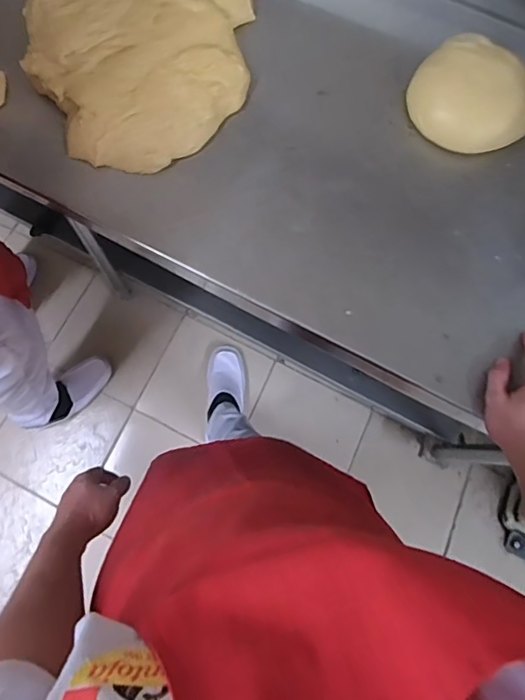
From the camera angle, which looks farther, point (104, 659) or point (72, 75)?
point (72, 75)

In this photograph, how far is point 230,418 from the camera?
129.0 centimetres

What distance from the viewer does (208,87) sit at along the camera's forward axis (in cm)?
67.0

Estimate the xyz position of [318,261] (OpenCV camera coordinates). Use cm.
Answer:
(7.7, -13.0, 70.3)

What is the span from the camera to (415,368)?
69.3 centimetres

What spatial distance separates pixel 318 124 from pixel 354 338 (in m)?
0.34

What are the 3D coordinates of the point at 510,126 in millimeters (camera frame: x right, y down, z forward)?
(366, -336, 718)

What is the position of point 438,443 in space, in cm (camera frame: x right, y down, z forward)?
(44.3, 21.7, 139.0)

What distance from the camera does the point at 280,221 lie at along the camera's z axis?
70.3 centimetres

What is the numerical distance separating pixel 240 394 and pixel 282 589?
44.69 inches

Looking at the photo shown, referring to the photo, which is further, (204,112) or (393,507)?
(393,507)

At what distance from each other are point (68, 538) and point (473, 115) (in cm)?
76.5

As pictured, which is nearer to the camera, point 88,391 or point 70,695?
point 70,695

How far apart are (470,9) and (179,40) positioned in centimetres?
51.9

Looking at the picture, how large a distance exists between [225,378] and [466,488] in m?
0.71

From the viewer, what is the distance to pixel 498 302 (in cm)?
72.3

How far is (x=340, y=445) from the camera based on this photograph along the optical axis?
150.1 cm

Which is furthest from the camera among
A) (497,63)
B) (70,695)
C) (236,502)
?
(497,63)

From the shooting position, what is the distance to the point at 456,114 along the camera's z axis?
0.71 m

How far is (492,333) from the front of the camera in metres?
0.71

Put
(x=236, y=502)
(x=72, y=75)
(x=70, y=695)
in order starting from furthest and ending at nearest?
(x=72, y=75) > (x=236, y=502) > (x=70, y=695)

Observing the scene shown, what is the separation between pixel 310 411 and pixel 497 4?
107.3 cm

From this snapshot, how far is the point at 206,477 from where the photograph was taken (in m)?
0.64
